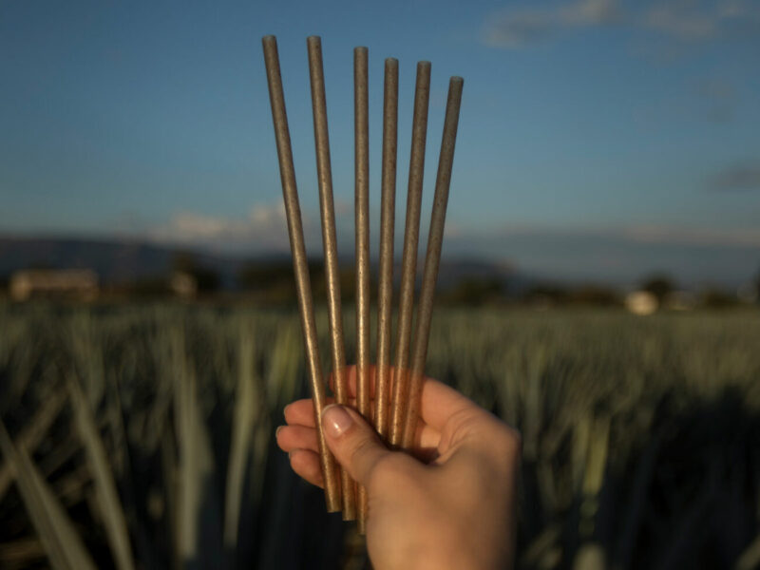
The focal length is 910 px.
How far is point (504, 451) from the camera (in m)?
2.102
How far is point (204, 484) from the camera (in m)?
2.926
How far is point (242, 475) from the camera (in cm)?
316.3
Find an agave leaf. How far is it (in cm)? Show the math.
Pixel: (188, 453)
Opposite edges: (180, 332), (192, 560)
Span in the image = √((192 − 180)² + (560 − 332)²) = 228 px
Actual span ≈ 75.0 cm
Depth = focal length × actual span / span in the image = 910 × 75.0 / 228 = 299.3 cm
